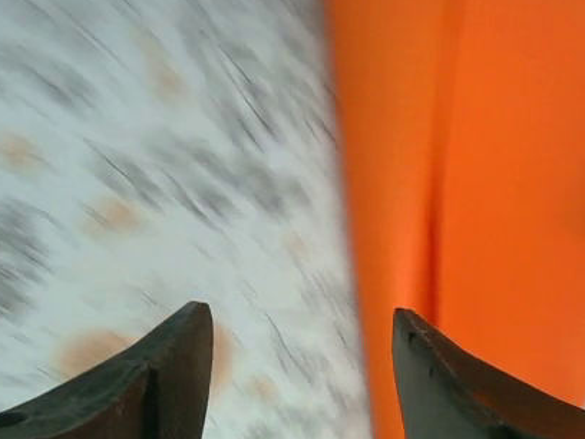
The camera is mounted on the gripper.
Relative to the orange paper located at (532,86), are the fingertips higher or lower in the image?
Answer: Lower
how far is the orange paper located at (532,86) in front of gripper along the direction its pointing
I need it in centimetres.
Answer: 16.6
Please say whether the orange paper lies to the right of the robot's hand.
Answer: Yep
